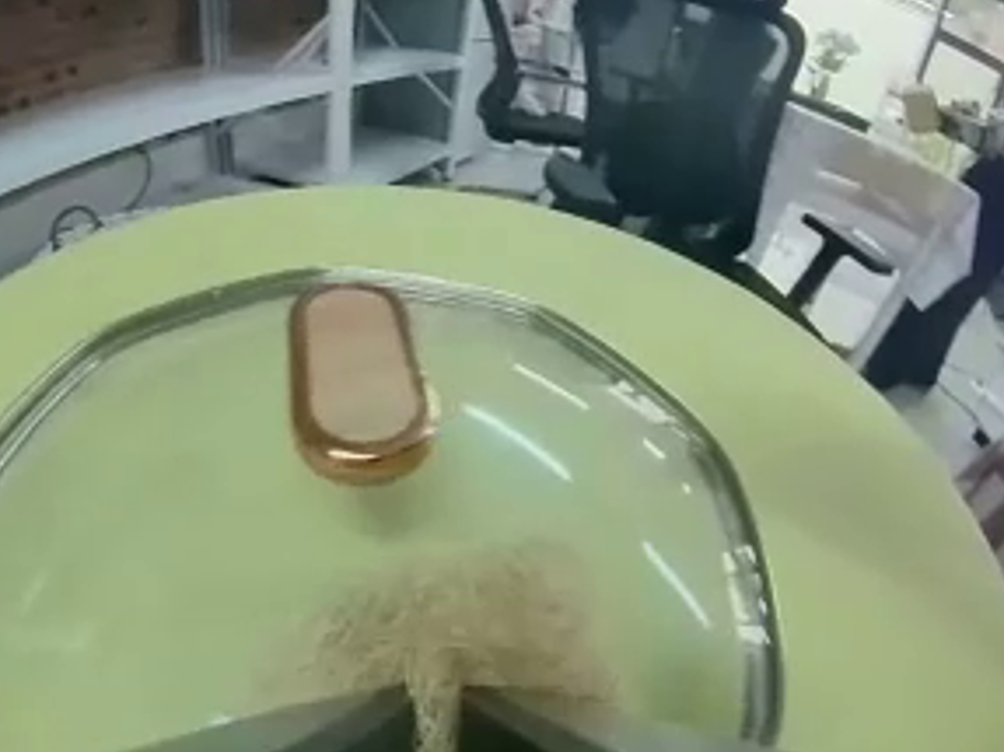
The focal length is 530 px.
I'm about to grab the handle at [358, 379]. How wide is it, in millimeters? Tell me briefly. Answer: The real-world width of the handle at [358, 379] is close to 33 mm.
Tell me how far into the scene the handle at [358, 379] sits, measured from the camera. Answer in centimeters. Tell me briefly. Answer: The camera sees the handle at [358, 379] at a depth of 13.1 cm.
